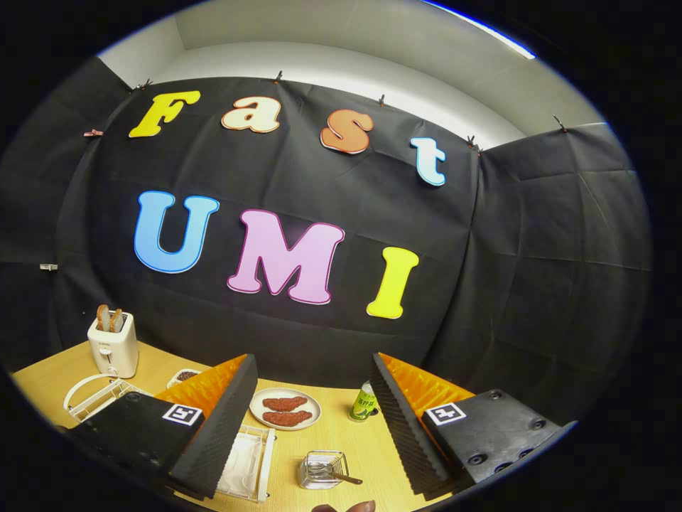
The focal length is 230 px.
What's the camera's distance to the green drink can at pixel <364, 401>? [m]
0.481 m
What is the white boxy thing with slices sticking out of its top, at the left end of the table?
It is a toaster with bread in it.
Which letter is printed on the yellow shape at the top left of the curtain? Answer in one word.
F
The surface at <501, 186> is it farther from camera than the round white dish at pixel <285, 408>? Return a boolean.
True
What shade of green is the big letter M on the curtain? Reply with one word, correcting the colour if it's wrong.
Pink
